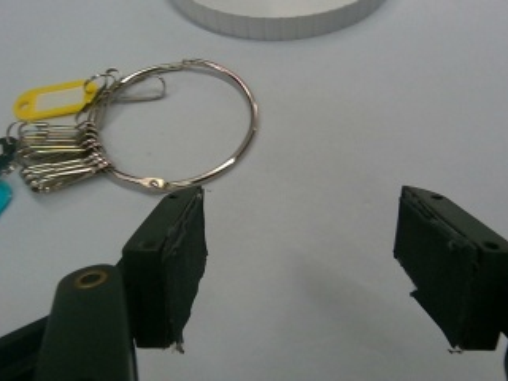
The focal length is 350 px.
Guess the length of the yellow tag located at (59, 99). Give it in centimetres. 4.8 centimetres.
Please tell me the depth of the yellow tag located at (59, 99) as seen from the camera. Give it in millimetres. 194 millimetres.
